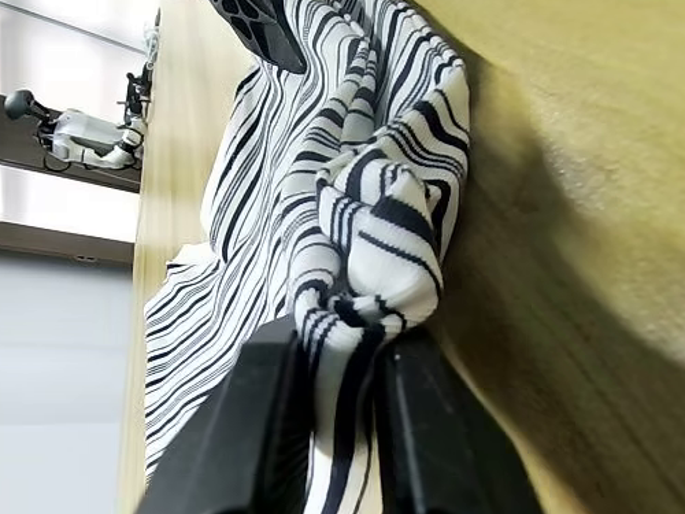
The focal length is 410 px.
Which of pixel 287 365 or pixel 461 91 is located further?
pixel 461 91

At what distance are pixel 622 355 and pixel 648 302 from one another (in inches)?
0.45

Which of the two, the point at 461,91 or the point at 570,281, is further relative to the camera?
the point at 461,91

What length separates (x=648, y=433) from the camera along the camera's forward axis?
7.3 cm

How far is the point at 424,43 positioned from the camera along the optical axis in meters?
0.13

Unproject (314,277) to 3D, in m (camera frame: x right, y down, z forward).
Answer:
(-0.006, 0.004, 0.085)

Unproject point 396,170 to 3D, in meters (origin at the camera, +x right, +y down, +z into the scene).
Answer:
(0.012, -0.019, 0.094)

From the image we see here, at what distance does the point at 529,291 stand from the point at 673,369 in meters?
0.03

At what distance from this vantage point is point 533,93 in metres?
0.11

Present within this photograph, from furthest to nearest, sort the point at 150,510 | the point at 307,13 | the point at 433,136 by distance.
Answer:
the point at 307,13
the point at 433,136
the point at 150,510

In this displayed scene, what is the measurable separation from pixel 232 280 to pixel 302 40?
123 millimetres

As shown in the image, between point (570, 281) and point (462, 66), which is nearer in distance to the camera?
point (570, 281)

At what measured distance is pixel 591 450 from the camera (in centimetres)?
7.9

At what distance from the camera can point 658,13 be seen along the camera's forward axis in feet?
0.28

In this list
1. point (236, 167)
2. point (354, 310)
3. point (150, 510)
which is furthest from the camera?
point (236, 167)

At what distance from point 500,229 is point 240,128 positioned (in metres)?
0.20

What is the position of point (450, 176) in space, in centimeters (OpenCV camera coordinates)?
(2.7, -2.0, 10.5)

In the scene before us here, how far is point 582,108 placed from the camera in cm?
9.4

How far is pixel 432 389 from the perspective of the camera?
0.06 metres

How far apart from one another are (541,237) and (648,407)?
0.04 meters

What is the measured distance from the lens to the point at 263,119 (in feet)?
0.78

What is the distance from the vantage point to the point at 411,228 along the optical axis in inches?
3.24

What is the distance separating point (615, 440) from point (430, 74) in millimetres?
106
